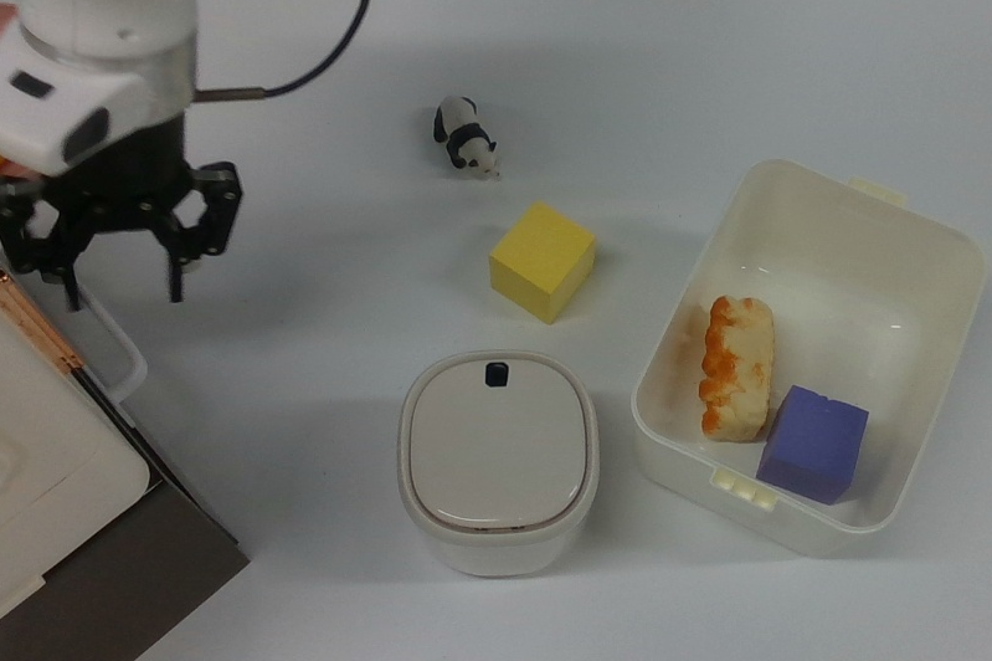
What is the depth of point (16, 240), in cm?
65.1
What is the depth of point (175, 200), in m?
0.674
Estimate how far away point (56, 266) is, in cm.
67.9
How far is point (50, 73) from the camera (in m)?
0.546
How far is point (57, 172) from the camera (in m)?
0.543
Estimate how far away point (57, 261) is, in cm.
67.5
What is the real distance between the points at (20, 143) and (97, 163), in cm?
7.2
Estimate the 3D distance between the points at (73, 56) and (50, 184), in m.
0.120
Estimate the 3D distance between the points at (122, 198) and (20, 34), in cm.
10.4
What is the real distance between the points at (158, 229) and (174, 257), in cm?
3.4
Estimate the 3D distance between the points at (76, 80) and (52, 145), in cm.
3.8
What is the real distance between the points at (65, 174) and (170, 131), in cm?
6.4
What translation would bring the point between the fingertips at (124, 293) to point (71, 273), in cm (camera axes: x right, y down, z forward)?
-1.5, -1.2, -4.4
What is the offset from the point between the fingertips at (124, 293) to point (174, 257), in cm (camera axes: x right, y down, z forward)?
4.2, -2.3, -2.6
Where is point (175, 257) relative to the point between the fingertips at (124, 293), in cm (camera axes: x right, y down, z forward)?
4.3, -2.3, -2.6
